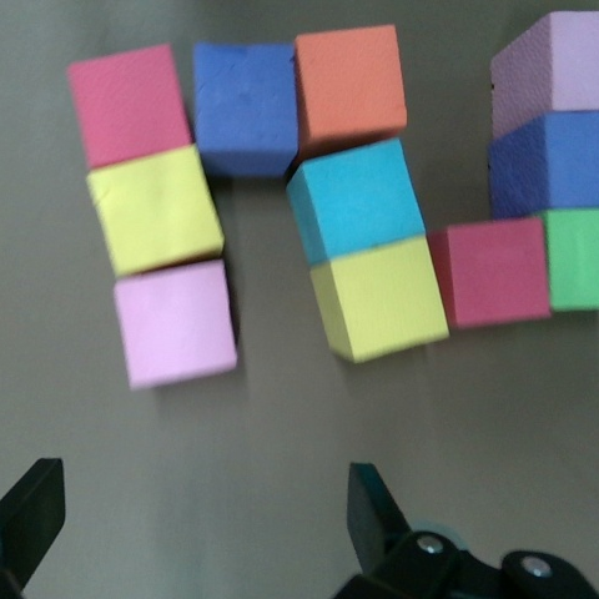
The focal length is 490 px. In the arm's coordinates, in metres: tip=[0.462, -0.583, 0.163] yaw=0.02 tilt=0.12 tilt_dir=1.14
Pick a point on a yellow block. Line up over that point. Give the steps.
Yellow block: at (152, 200)
Spot straight below the gripper: (211, 398)
Offset right in the image: about -0.031 m
Offset up in the image: about 0.125 m
Image right, in the arm's axes = (cos(yaw), sin(yaw)) = (cos(0.02), sin(0.02)) = (1.000, 0.020)
Image up, in the arm's axes = (-sin(yaw), cos(yaw)) = (-0.020, 1.000)
Move = offset right * image right + offset up * image up = -0.031 * (1.000, 0.020) + 0.125 * (-0.020, 1.000) = (-0.034, 0.124) m
New position = tip + move = (0.462, -0.583) + (-0.034, 0.124) = (0.428, -0.459) m
Length of the move = sqrt((-0.034)^2 + 0.124^2) = 0.129 m
Already lined up (within 0.02 m)? 0.129 >= 0.02, so no
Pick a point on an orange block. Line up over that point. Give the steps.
Orange block: at (352, 105)
Spot straight below the gripper: (211, 398)
Offset right in the image: about 0.086 m
Offset up in the image: about 0.178 m
Image right, in the arm's axes = (cos(yaw), sin(yaw)) = (cos(0.02), sin(0.02)) = (1.000, 0.020)
Image up, in the arm's axes = (-sin(yaw), cos(yaw)) = (-0.020, 1.000)
Move = offset right * image right + offset up * image up = 0.086 * (1.000, 0.020) + 0.178 * (-0.020, 1.000) = (0.082, 0.180) m
New position = tip + move = (0.462, -0.583) + (0.082, 0.180) = (0.544, -0.403) m
Length of the move = sqrt(0.082^2 + 0.180^2) = 0.198 m
Already lined up (within 0.02 m)? 0.198 >= 0.02, so no
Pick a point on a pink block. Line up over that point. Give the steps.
Pink block: at (127, 94)
Spot straight below the gripper: (211, 398)
Offset right in the image: about -0.044 m
Offset up in the image: about 0.185 m
Image right, in the arm's axes = (cos(yaw), sin(yaw)) = (cos(0.02), sin(0.02)) = (1.000, 0.020)
Image up, in the arm's axes = (-sin(yaw), cos(yaw)) = (-0.020, 1.000)
Move = offset right * image right + offset up * image up = -0.044 * (1.000, 0.020) + 0.185 * (-0.020, 1.000) = (-0.048, 0.184) m
New position = tip + move = (0.462, -0.583) + (-0.048, 0.184) = (0.414, -0.399) m
Length of the move = sqrt((-0.048)^2 + 0.184^2) = 0.190 m
Already lined up (within 0.02 m)? 0.190 >= 0.02, so no
